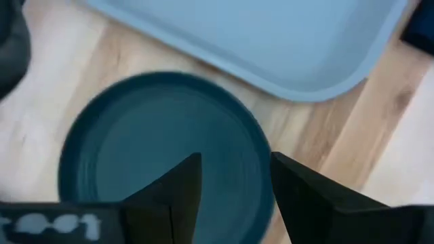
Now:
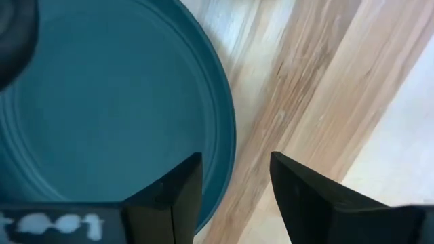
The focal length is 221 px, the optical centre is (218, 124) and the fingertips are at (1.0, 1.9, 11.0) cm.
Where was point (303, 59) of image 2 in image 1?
[313, 148]
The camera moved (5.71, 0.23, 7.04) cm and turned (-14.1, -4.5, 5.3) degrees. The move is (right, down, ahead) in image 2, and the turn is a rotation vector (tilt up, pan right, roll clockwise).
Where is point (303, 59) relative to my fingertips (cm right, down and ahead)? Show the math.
Match in image 1: (313, 148)
Lens distortion: small
Corrected for the turn = (313, 148) rotated by (14.1, 4.5, -5.3) degrees = (335, 83)
Parallax in x = 335 - 303 = 32 px
Pixels from centre = 335 - 218 = 117 px
Depth = (focal length · move right - pixels from centre · move ahead) / parallax = (221 · 5.71 - 117 · 7.04) / 32 = (1261.91 - 823.68) / 32 = 438.23 / 32 = 13.7 cm
Right of the camera = (x - centre x) · depth / focal length = (303 - 218) · 13.7 / 221 = 5.3 cm
Down from the camera = (y - centre y) · depth / focal length = (59 - 124) · 13.7 / 221 = -4.0 cm
Offset = (right, down, depth) - fingertips = (5.3, -4.0, 13.7) - (1.0, 1.9, 11.0) = (4.3, -5.9, 2.7) cm
Would the fingertips close on that exact spot? no
